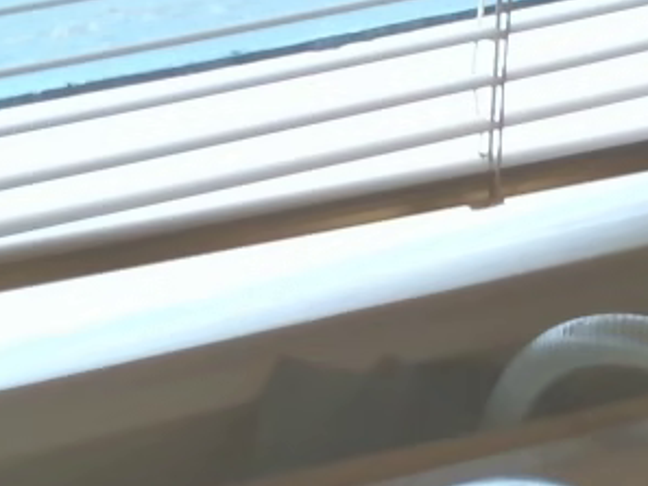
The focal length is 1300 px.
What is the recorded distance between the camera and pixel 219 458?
22.00 inches

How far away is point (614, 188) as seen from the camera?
57.4 centimetres

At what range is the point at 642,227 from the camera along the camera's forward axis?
22.15 inches

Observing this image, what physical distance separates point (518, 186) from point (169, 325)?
0.532 ft

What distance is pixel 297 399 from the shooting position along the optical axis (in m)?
0.549

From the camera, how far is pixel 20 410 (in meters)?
0.534

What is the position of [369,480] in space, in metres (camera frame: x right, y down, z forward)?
(0.018, 0.092, 0.505)

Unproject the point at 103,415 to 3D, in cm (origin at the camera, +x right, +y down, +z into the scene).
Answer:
(-9.0, 7.0, 53.9)

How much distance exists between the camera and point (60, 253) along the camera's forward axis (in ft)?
1.817

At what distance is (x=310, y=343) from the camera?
54.6 cm

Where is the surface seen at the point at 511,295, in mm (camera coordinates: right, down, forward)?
(80, 22, 554)

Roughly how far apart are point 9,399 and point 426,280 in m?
0.176

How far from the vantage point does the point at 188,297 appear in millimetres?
552

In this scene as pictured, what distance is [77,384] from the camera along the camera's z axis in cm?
53.4
